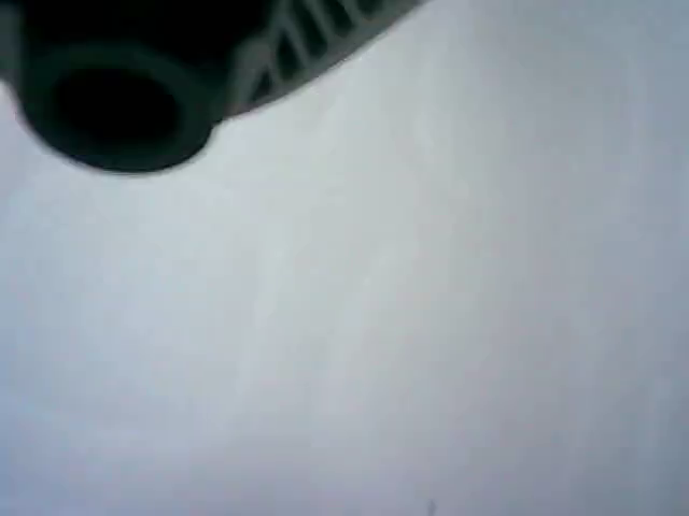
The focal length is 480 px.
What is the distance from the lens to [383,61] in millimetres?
213

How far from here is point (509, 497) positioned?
0.260 metres

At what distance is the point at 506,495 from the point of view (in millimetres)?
260

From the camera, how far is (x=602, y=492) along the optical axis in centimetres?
25.9

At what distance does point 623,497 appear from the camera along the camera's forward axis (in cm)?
26.0

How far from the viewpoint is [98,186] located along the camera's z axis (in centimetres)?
22.5

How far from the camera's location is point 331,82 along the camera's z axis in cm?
21.5

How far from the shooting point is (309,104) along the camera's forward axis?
8.56 inches

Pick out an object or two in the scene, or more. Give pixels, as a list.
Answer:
- black sleeve [107,106]
